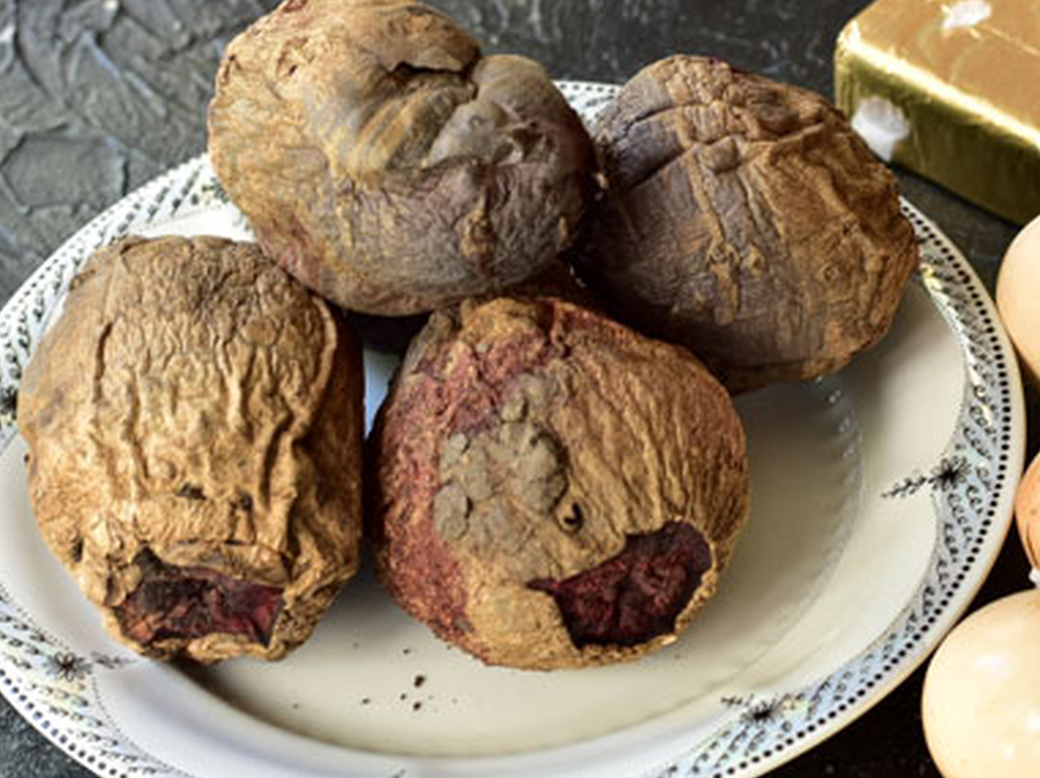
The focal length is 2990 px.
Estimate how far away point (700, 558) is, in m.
0.452
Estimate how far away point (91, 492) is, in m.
0.436
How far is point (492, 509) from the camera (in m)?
0.436
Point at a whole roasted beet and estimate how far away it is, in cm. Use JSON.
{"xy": [197, 446], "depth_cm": 43.4}
